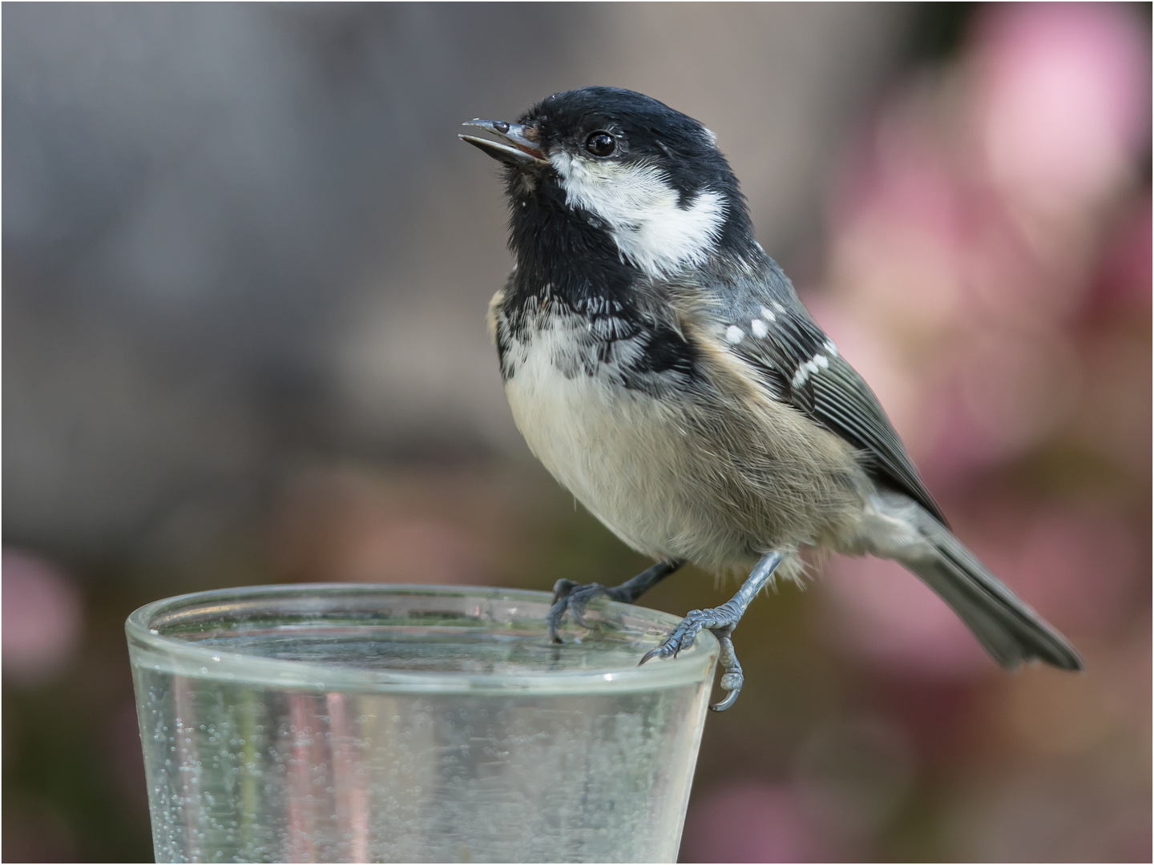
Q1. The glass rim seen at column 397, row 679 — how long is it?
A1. 6.1 cm

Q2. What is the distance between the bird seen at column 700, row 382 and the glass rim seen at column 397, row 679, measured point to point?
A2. 7.1 cm

